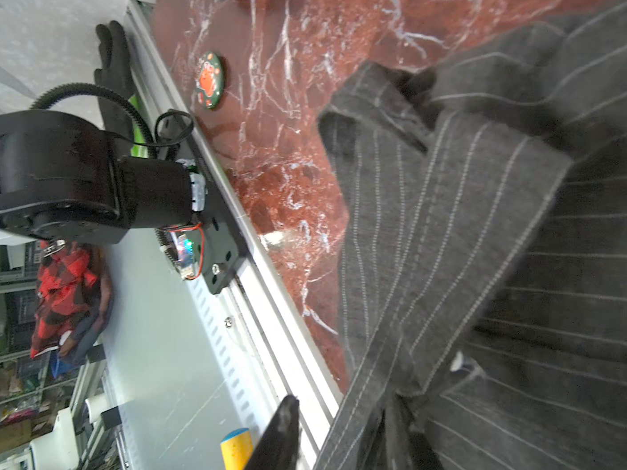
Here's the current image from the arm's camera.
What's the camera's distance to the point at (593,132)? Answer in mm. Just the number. 83
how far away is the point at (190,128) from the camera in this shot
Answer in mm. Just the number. 331
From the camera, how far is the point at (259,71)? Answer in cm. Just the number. 25.9
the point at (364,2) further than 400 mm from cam No.
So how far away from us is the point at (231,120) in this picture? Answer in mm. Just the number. 292
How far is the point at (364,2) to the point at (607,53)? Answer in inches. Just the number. 5.8
